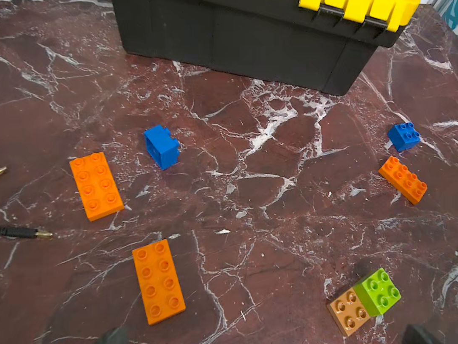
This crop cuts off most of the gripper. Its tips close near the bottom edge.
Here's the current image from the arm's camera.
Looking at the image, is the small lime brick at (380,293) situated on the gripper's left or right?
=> right
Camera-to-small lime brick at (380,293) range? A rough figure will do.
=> ~28 cm
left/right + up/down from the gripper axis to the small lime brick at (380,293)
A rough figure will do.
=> right: 12 cm, down: 14 cm
